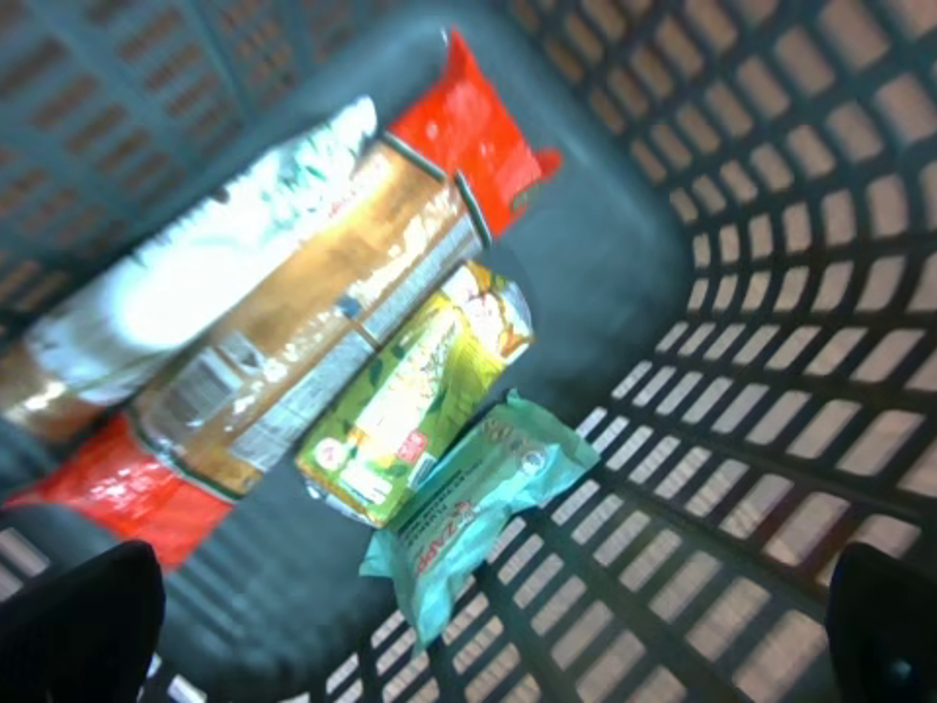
**Question:** If the red-ended packet at 145,479 were slid right in the camera's view with the gripper held still, would the two get closer?
**Answer:** yes

**Question:** If a tool must reach the red-ended packet at 145,479 from the side not facing the green packet at 524,457, is that left or right, from the camera's view?
**Answer:** left

